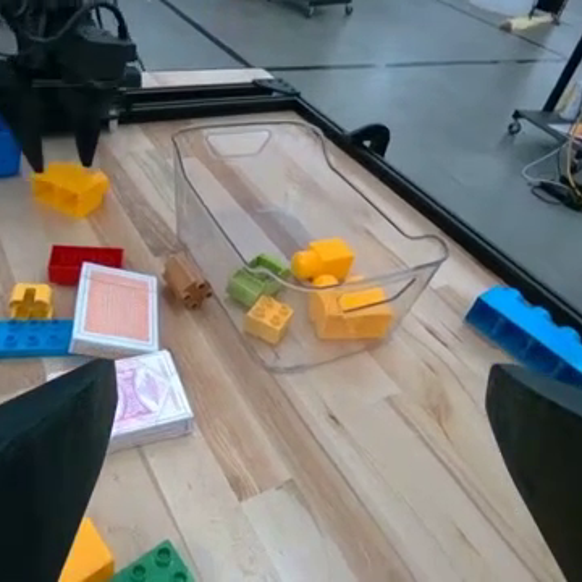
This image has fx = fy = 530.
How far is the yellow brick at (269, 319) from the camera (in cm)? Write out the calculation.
Real size ≈ 3.2 cm
Endpoints: (250, 310), (284, 327)
Size in pixels = √((284 - 250)² + (327 - 310)²) = 38 px
Distance = focal length × real size / size in pixels = 530 × 3.2 / 38 = 44.6 cm
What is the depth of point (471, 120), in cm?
356.4
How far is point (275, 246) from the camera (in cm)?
58.2
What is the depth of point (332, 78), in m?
3.719
